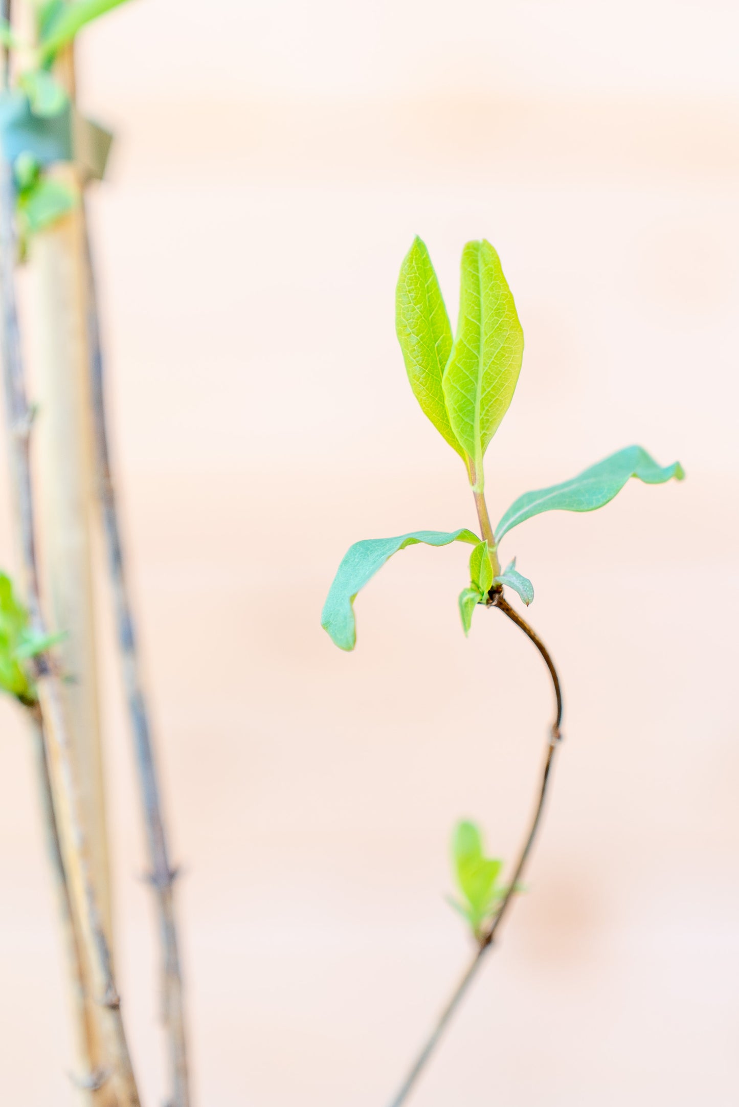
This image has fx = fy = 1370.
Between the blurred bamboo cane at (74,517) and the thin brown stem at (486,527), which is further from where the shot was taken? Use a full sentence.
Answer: Of the thin brown stem at (486,527) and the blurred bamboo cane at (74,517), the more remote from the camera is the blurred bamboo cane.
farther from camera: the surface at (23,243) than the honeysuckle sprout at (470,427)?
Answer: yep
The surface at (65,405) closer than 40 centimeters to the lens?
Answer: yep
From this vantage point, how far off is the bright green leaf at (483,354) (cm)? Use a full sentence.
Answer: Relative to the camera, the bright green leaf at (483,354) sits at a depth of 22.2 centimeters.
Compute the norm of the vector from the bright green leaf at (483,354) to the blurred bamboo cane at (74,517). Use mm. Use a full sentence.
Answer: A straight line from the bright green leaf at (483,354) to the blurred bamboo cane at (74,517) would be 102 millimeters long.
